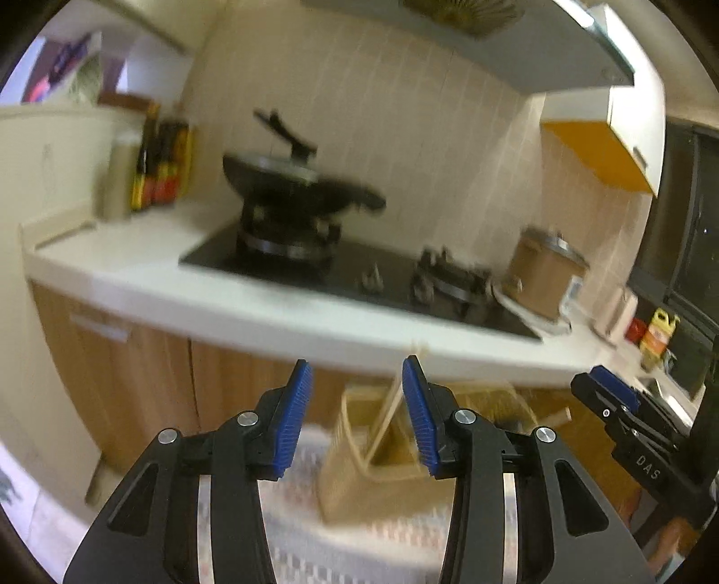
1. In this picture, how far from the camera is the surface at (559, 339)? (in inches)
23.0
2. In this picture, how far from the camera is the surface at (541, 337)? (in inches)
21.0
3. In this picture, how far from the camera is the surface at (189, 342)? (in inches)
12.6
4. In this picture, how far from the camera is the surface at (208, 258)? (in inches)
15.1
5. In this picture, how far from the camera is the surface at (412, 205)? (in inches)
33.7
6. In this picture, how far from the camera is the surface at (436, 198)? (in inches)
33.7
